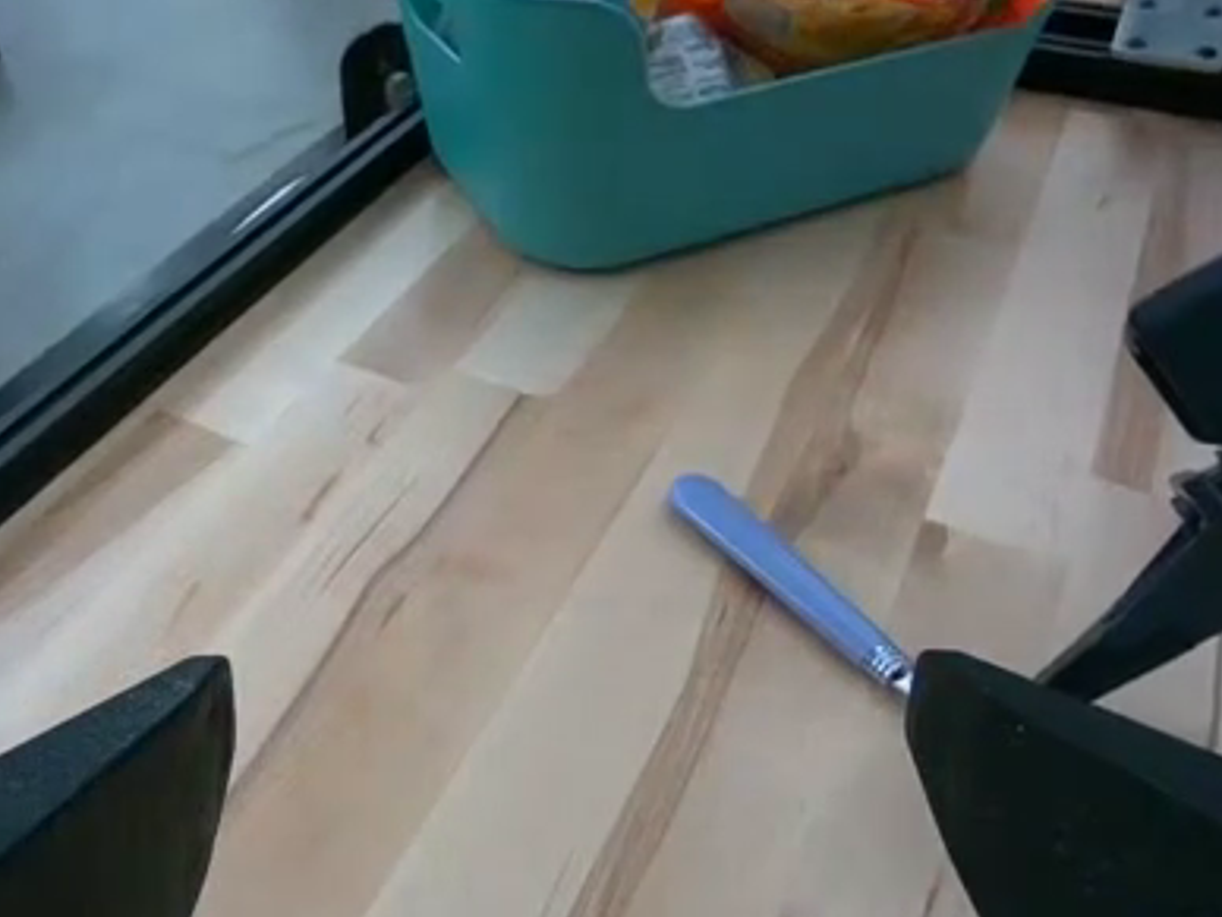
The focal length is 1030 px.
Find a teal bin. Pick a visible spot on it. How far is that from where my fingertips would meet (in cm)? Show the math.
Where the fingertips would meet: pixel (576, 696), depth ≈ 11.0 cm
Teal bin: pixel (609, 178), depth ≈ 38.3 cm
Forward = object depth − fingertip depth = 38.3 − 11.0 = 27.3 cm
Right of the fingertips ≈ 3.8 cm
Down from the fingertips ≈ -14.6 cm
Straight-line distance = √(forward² + right² + down²) = √(27.3² + 3.8² + (-14.6)²) = 31.2 cm
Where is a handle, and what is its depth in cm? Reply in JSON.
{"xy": [707, 505], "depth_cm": 32.5}
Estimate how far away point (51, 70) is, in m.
2.69
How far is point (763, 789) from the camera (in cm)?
26.6
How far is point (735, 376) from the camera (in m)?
0.38
